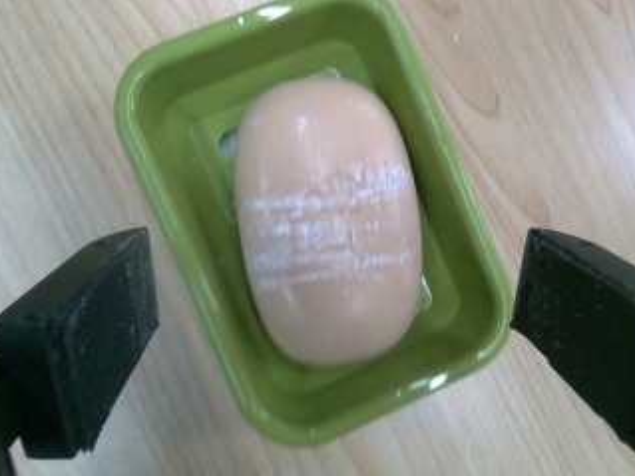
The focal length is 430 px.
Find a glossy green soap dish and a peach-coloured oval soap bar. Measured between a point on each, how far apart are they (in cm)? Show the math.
Glossy green soap dish: at (194, 82), depth ≈ 14.1 cm
Peach-coloured oval soap bar: at (325, 186), depth ≈ 12.7 cm
Offset in the image plane ≈ 5.5 cm
Depth offset = 14.1 − 12.7 = 1.4 cm
Straight-line distance = √(offset in the image plane² + depth offset²) = √(5.5² + 1.4²) = 5.7 cm
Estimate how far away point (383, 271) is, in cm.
13.0
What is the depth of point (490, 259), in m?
0.136
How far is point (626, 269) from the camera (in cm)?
7.6
